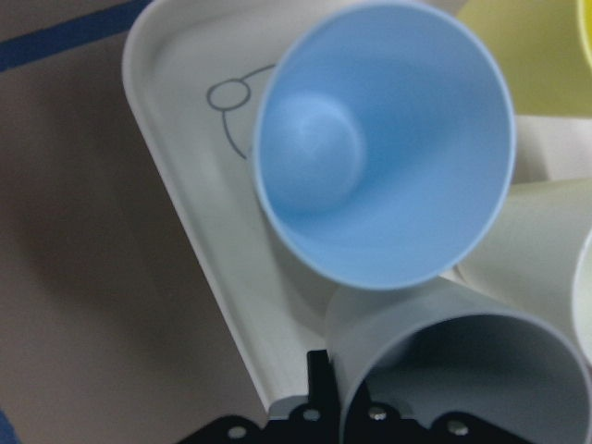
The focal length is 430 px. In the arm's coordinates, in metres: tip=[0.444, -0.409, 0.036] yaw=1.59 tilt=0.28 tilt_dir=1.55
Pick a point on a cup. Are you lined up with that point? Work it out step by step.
Cup: pixel (539, 39)
Spot straight below the gripper: (299, 335)
Gap right in the picture ≈ 0.064 m
Gap up in the picture ≈ 0.118 m
Picture right, in the arm's axes = (cos(yaw), sin(yaw)) = (cos(1.59), sin(1.59)) = (-0.019, 1.000)
Picture up, in the arm's axes = (-sin(yaw), cos(yaw)) = (-1.000, -0.019)
Move = gap right · picture right + gap up · picture up = 0.064 · (-0.019, 1.000) + 0.118 · (-1.000, -0.019) = (-0.119, 0.062) m
Goal = tip + move = (0.444, -0.409) + (-0.119, 0.062) = (0.325, -0.347) m
Length of the move = √((-0.119)² + 0.062²) = 0.134 m
Lined up (within 0.02 m)? 0.134 ≥ 0.02, so no
